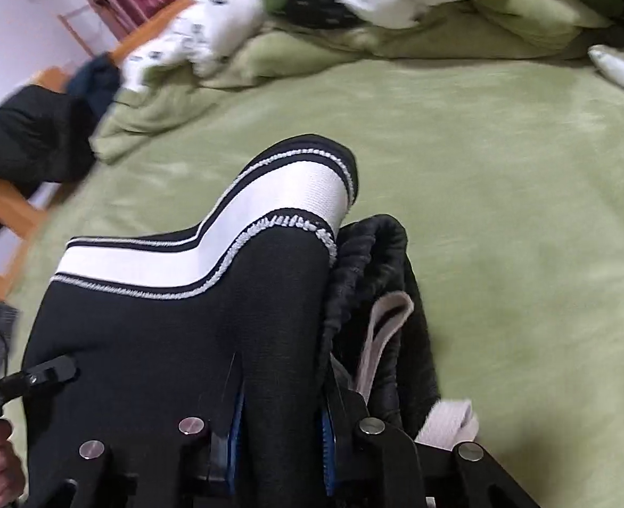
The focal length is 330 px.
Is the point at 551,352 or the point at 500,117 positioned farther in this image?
the point at 500,117

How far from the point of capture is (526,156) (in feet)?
0.84

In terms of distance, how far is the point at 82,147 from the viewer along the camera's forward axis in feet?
2.63

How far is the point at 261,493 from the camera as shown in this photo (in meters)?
0.07

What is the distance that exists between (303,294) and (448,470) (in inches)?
2.68

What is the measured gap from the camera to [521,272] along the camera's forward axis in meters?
0.20

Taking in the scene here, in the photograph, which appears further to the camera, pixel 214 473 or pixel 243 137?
pixel 243 137

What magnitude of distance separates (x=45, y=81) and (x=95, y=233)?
2.622ft

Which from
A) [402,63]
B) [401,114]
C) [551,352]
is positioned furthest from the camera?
[402,63]

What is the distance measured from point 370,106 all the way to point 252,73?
289 mm

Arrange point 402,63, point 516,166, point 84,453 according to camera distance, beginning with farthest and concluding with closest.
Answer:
point 402,63, point 516,166, point 84,453

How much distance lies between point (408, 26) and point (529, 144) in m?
0.27

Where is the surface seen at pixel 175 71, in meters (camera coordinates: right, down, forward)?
(-0.282, -0.403, 0.589)

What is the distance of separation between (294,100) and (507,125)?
1.076ft

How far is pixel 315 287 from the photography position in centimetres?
10.8

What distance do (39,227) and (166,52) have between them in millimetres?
671

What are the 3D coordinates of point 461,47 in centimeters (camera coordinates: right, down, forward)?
(23.3, -31.3, 38.9)

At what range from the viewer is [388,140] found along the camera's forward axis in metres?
0.34

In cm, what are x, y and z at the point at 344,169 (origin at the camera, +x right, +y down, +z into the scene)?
(1.4, -3.5, 13.4)

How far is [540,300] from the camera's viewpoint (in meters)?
0.18

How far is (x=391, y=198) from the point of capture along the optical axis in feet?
0.95

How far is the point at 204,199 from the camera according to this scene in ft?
1.36

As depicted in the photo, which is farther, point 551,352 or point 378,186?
point 378,186
